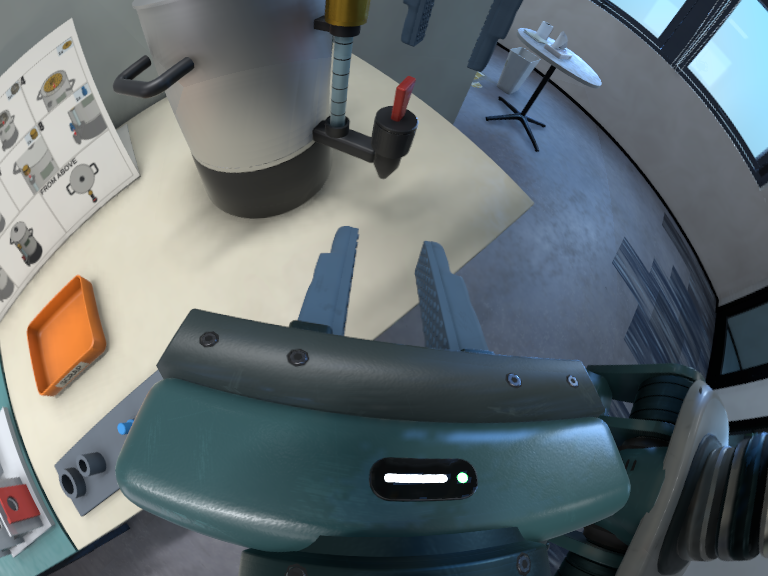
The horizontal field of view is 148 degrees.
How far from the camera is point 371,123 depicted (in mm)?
417

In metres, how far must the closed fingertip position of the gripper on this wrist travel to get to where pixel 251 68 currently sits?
0.170

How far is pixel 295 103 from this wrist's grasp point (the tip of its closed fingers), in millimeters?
171

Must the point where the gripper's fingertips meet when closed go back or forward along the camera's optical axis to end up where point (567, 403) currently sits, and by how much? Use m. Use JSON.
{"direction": "back", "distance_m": 0.091}

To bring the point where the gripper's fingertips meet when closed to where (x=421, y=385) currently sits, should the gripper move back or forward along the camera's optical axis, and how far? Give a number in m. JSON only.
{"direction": "back", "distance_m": 0.092}

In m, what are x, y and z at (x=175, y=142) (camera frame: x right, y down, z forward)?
(-0.336, -0.235, 0.355)

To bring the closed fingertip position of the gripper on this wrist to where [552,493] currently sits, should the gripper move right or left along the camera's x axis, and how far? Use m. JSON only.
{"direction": "right", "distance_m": 0.030}

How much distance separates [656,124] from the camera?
61.38 inches

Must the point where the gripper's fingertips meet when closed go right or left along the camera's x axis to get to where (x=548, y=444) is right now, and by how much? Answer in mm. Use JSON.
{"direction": "right", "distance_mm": 33}

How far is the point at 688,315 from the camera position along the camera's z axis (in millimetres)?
1515

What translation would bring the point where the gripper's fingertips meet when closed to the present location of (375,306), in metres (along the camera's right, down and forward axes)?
(-0.011, 0.039, 0.170)

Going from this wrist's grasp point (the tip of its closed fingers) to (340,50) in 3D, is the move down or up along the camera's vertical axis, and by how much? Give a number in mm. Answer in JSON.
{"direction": "up", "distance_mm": 161}

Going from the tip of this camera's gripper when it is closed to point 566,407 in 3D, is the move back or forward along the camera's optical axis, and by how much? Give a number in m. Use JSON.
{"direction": "back", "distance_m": 0.092}

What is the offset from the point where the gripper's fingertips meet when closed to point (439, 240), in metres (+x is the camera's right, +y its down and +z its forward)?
(0.067, -0.040, 0.211)

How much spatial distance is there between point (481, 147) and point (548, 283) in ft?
2.876

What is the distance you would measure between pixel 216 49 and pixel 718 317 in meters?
3.790

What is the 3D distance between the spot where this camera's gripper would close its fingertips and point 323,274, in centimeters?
5.3

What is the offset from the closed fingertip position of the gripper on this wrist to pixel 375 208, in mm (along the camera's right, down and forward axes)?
(-13, -81, 212)

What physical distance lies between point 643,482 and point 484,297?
3.536ft

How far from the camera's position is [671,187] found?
5.777 ft
